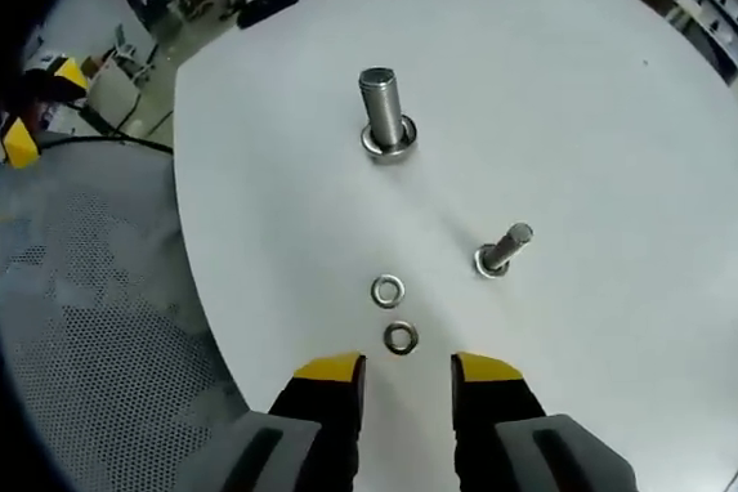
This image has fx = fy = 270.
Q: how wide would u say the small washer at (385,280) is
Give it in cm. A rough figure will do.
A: The small washer at (385,280): about 2cm.
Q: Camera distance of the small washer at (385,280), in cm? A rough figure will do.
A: Its depth is about 16cm.
